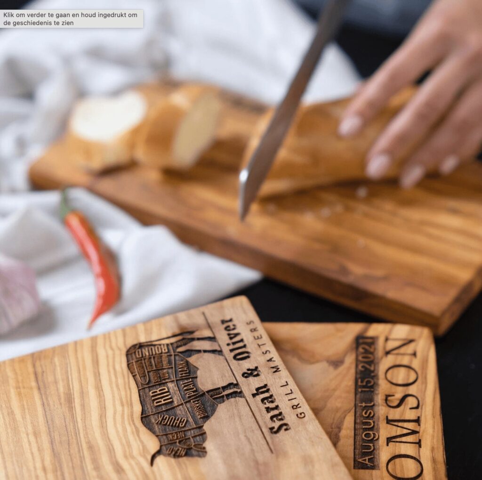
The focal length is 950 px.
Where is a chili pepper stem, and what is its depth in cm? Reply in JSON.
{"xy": [64, 204], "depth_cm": 67.5}
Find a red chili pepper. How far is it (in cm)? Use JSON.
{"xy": [94, 259], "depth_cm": 62.9}
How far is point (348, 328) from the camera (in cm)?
55.1
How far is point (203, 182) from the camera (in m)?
0.72
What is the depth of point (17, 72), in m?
0.85
